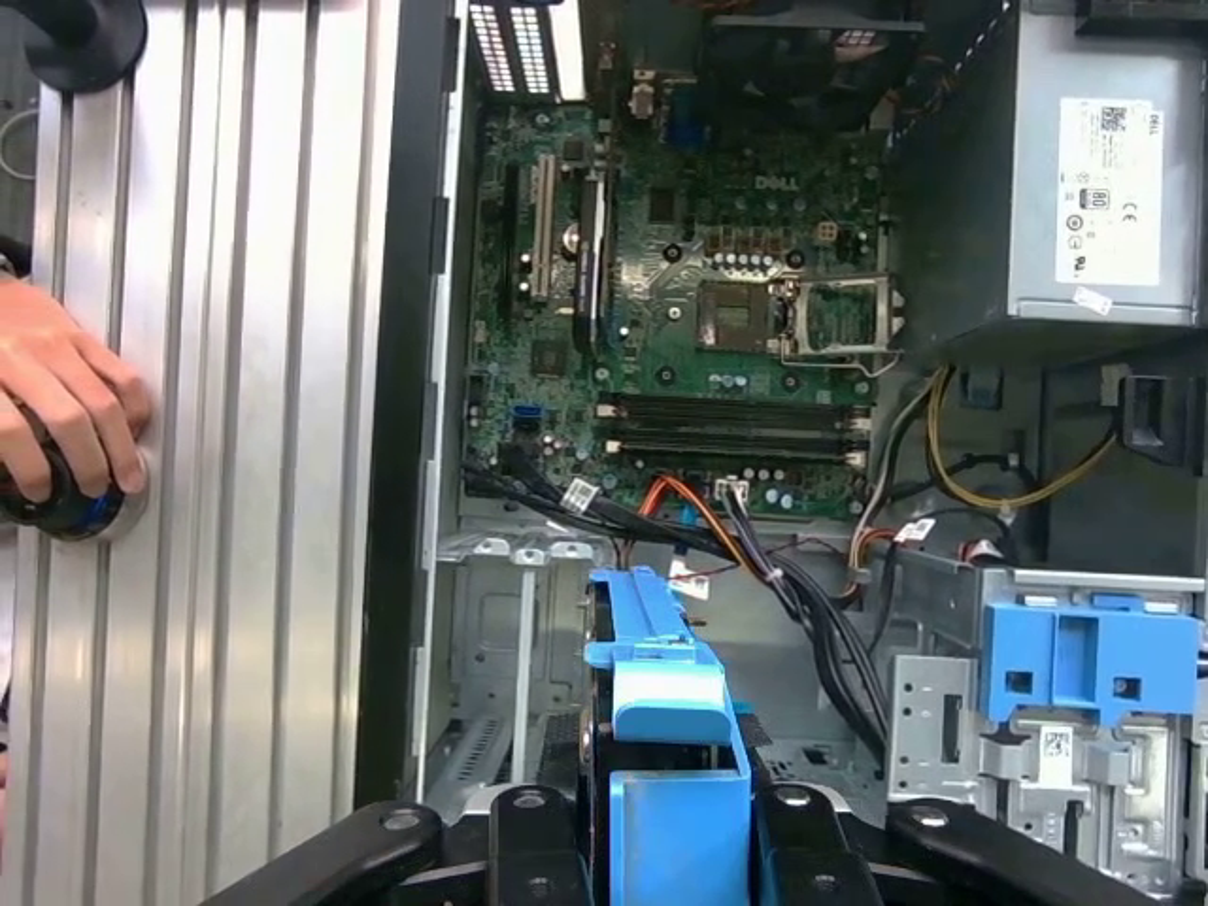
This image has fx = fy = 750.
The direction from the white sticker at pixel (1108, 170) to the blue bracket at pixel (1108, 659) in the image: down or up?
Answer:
Down.
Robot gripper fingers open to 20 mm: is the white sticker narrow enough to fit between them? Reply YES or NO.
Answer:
NO.
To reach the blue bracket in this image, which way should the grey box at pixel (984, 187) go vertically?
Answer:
Down.
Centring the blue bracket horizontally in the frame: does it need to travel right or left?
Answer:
Left.
